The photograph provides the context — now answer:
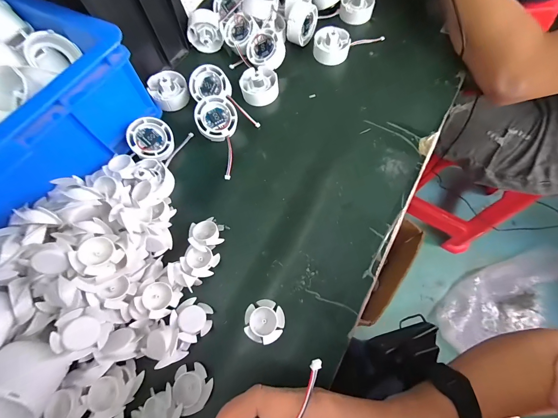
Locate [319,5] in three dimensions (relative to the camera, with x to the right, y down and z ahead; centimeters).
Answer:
(6.8, -34.0, 43.7)

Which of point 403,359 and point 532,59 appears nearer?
point 403,359

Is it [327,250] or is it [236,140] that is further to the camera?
[236,140]

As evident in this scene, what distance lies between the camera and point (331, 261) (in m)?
0.299

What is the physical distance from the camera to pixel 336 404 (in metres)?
0.183

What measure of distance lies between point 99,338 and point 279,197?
0.751 feet

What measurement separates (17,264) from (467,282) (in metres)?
1.194

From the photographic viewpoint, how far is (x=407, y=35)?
1.400 feet

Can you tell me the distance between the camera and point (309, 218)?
0.319m

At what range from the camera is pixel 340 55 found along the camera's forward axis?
0.406 metres

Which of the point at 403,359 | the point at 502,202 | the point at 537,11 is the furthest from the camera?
the point at 537,11

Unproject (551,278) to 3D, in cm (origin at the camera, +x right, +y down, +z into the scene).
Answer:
(95.4, 24.4, 91.7)

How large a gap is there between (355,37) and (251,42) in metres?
0.177

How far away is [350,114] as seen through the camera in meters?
0.374

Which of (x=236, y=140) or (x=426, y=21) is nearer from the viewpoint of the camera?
(x=236, y=140)

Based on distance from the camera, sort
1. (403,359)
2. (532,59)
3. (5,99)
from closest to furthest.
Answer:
(403,359) → (5,99) → (532,59)

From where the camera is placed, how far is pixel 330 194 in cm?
32.8

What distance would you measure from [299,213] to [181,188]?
0.514 feet

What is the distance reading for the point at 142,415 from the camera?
9.42 inches

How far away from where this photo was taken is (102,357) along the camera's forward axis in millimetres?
240

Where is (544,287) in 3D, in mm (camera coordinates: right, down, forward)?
(936, 278, 922)

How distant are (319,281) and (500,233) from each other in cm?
109.4

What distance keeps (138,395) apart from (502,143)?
0.761 meters
